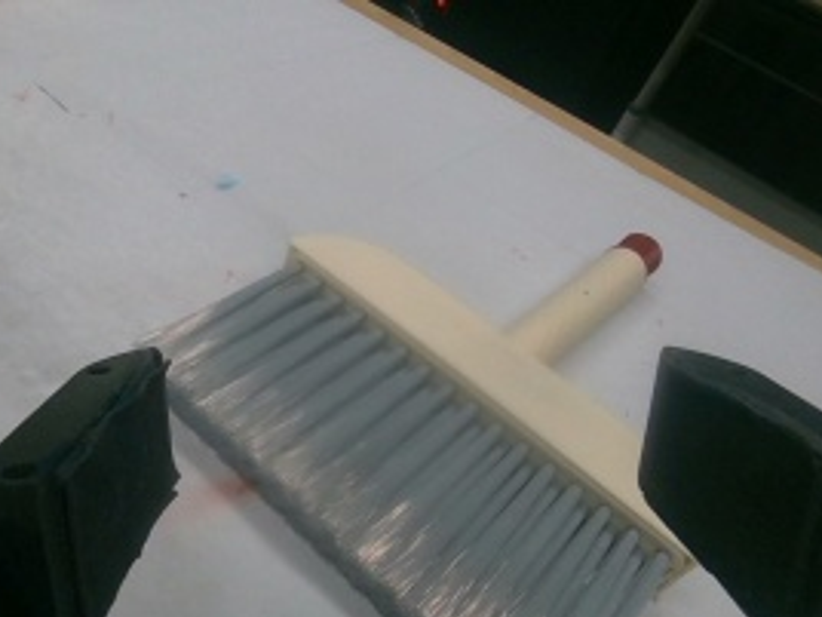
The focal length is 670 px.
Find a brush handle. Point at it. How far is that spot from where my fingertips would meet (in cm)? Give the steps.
Where the fingertips would meet: at (407, 406), depth ≈ 11.2 cm
Brush handle: at (553, 329), depth ≈ 24.8 cm
Ahead = object depth - fingertip depth = 24.8 - 11.2 = 13.6 cm
Right of the fingertips ≈ 6.5 cm
Down from the fingertips ≈ -2.1 cm
Total distance = √(ahead² + right² + down²) = √(13.6² + 6.5² + (-2.1)²) = 15.2 cm
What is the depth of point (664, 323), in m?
0.311
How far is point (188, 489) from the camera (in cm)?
17.8
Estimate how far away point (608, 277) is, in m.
0.281
